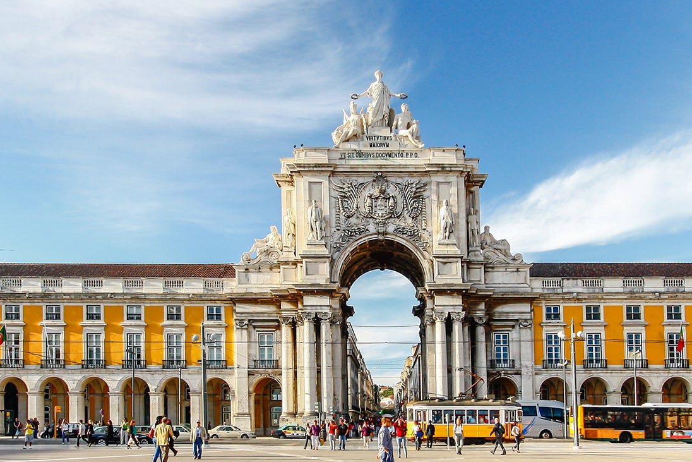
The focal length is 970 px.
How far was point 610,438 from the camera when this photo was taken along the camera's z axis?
63.6 m

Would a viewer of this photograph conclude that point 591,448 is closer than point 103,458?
No

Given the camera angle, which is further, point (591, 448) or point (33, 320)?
point (33, 320)

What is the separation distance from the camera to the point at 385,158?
75505mm

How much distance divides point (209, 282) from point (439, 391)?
69.8 feet

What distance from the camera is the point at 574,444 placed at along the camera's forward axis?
55.6 m

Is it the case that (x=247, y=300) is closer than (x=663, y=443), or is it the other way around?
(x=663, y=443)

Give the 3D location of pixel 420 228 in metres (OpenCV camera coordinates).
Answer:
(5.70, -0.19, 74.58)

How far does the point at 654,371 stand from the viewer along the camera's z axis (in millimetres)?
76750

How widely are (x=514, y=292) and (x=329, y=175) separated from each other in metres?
17.4

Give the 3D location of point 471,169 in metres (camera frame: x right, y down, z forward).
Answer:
(9.77, -4.82, 75.55)

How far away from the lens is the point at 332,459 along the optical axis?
4016cm

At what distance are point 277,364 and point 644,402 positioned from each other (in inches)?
1172

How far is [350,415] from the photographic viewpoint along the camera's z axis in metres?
77.7

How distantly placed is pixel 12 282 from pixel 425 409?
124 ft

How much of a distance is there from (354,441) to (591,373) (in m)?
22.5

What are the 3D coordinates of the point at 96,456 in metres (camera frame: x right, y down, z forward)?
(-10.67, 9.66, 42.36)

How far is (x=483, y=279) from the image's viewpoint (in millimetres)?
76355

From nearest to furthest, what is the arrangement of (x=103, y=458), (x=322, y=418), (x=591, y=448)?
1. (x=103, y=458)
2. (x=591, y=448)
3. (x=322, y=418)

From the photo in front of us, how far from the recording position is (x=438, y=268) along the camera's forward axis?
7344 cm

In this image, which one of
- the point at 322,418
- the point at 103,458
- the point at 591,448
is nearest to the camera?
the point at 103,458

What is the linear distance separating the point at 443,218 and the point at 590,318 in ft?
50.4

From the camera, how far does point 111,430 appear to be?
58.9 meters
